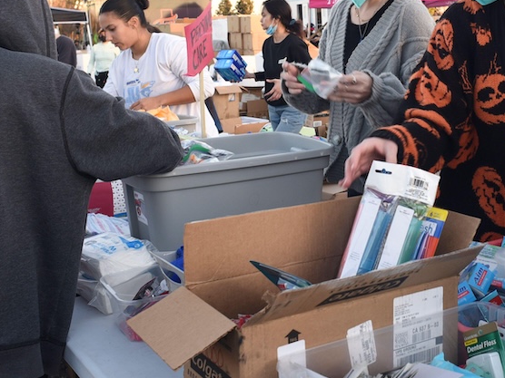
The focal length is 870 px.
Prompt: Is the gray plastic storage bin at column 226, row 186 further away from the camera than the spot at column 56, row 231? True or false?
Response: True

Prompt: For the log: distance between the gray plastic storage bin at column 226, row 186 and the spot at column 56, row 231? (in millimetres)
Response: Best guess: 417 mm.

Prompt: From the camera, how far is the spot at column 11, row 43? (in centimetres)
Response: Close to 156.3 cm.

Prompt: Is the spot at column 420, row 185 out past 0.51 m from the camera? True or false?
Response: True

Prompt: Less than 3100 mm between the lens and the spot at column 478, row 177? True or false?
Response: True

